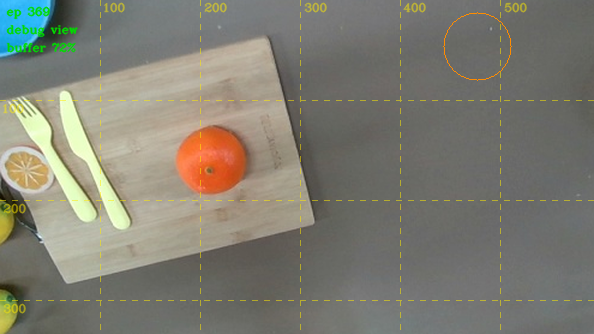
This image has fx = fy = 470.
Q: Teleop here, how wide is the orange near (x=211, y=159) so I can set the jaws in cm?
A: 7.6 centimeters
